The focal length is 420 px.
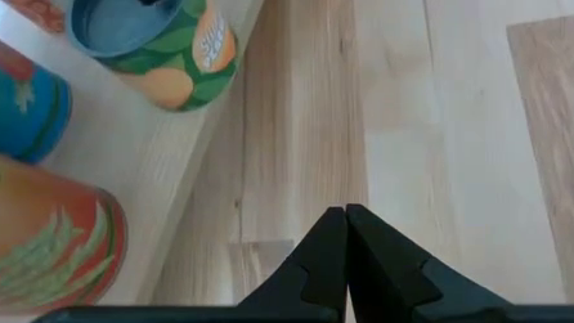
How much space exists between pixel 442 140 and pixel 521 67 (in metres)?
0.061

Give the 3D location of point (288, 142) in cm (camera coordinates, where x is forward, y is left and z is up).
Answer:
(25.4, -0.1, 1.2)

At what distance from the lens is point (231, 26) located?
23.8 cm

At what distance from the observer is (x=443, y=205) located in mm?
215

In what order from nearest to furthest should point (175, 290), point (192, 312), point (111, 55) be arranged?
point (192, 312) → point (111, 55) → point (175, 290)

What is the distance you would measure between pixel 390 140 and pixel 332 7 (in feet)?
0.340

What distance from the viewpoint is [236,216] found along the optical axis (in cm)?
24.9

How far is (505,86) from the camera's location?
0.224m

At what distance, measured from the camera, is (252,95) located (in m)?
0.272

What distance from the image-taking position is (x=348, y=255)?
0.268 feet

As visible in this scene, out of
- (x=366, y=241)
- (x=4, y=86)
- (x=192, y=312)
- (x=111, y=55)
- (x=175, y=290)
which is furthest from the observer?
(x=175, y=290)

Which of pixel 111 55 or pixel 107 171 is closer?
pixel 111 55

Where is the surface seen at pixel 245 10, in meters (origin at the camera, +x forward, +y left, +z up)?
(0.239, 0.024, 0.087)

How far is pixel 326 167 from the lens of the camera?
0.241 metres

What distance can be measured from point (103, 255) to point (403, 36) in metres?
0.205

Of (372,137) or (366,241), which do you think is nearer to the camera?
(366,241)

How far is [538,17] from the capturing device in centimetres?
23.0

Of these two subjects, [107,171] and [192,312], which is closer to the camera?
[192,312]

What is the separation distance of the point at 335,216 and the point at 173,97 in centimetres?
14.2

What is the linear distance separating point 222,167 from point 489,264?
0.523ft

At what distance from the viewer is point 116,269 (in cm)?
20.7

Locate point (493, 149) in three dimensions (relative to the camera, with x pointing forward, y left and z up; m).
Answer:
(0.216, -0.110, 0.006)

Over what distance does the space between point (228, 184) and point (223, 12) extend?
0.103 meters
